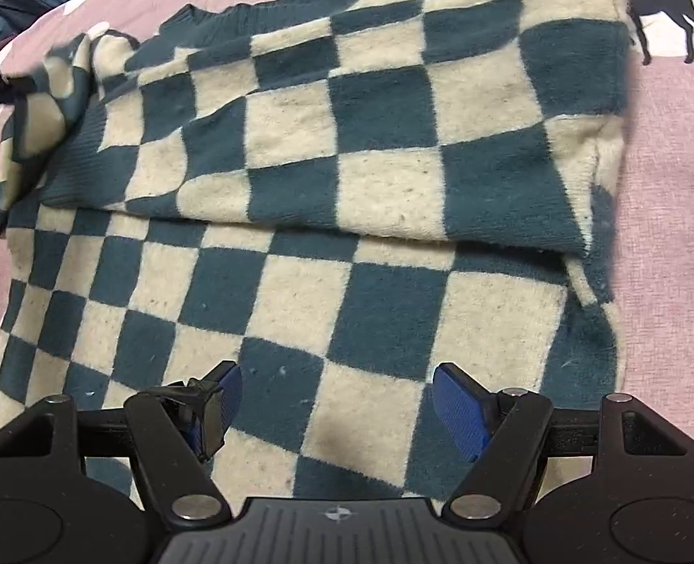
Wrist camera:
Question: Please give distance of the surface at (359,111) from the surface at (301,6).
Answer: 11 cm

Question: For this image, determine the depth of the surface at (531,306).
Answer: 18 cm

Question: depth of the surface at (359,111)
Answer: 23 cm

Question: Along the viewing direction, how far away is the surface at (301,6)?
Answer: 27 cm

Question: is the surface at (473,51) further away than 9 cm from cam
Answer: yep

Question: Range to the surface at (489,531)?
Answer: 5 cm

